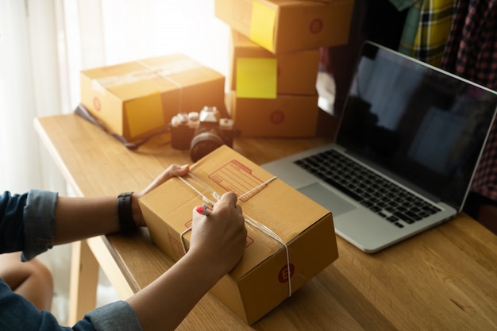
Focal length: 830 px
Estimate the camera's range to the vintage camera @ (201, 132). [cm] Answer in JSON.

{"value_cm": 158.9}

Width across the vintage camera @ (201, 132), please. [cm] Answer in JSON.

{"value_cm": 12.1}

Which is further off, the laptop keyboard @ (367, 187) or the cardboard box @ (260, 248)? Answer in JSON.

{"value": "laptop keyboard"}

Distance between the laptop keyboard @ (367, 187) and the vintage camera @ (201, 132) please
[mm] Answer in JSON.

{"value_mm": 331}

